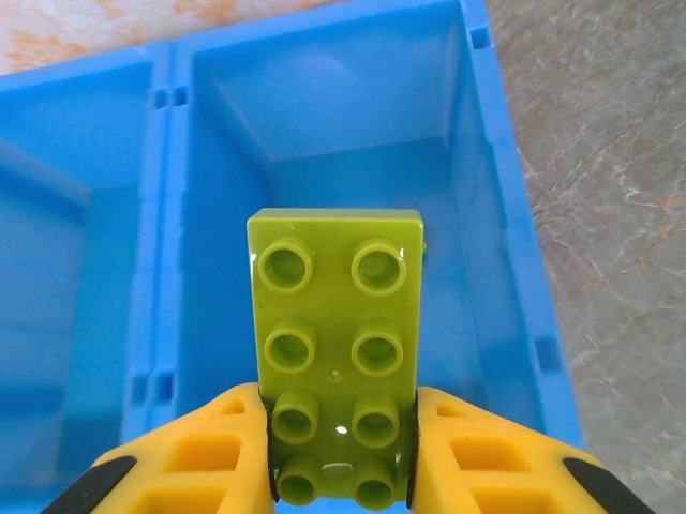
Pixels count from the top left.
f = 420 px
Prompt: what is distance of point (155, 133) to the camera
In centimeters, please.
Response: 19.7 cm

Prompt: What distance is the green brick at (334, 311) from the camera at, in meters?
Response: 0.079 m

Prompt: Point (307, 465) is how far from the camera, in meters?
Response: 0.084 m

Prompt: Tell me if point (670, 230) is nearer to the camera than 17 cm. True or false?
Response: false

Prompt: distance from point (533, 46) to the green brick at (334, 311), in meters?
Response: 0.311 m

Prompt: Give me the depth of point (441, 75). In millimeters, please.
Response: 234 mm

